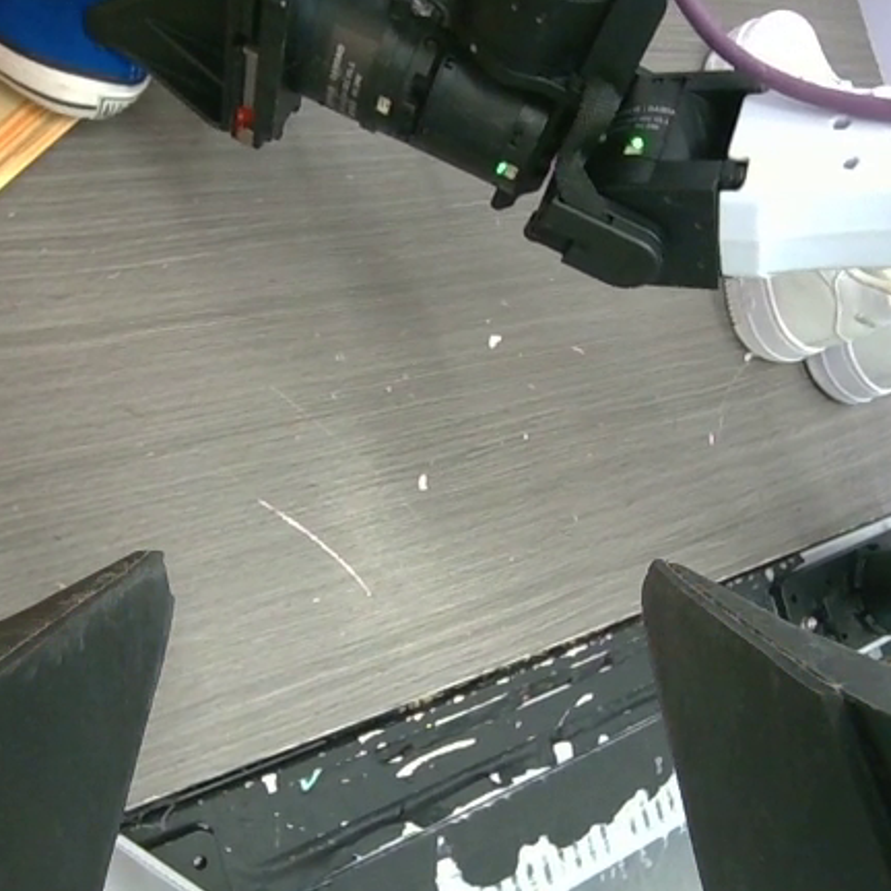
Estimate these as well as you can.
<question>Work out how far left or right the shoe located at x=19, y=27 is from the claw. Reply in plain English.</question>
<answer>Probably 17.5 centimeters to the left.</answer>
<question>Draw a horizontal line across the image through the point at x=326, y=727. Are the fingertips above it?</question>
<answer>Yes.</answer>
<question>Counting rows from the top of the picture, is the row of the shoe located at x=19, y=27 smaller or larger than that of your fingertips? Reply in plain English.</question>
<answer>The row number is smaller for the shoe located at x=19, y=27.</answer>
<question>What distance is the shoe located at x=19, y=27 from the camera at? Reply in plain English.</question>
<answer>The camera is 35.1 centimeters from the shoe located at x=19, y=27.</answer>
